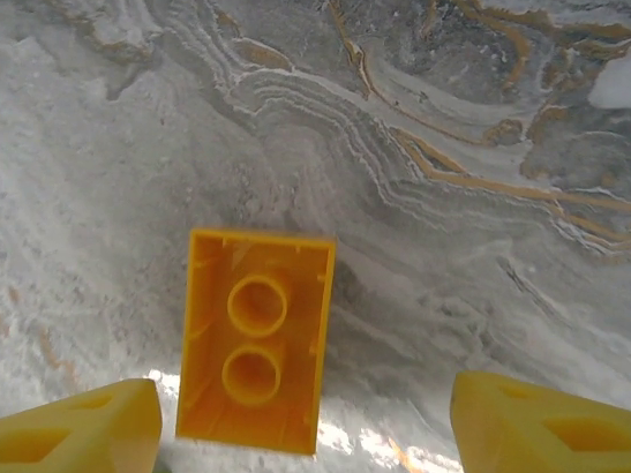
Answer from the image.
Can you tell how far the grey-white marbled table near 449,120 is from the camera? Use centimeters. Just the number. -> 11.4
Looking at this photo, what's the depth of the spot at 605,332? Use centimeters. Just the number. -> 11.6
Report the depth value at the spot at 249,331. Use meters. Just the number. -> 0.098
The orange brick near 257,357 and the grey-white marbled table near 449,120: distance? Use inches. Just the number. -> 3.0
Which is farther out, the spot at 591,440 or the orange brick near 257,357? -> orange brick near 257,357
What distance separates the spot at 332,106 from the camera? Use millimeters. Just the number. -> 116
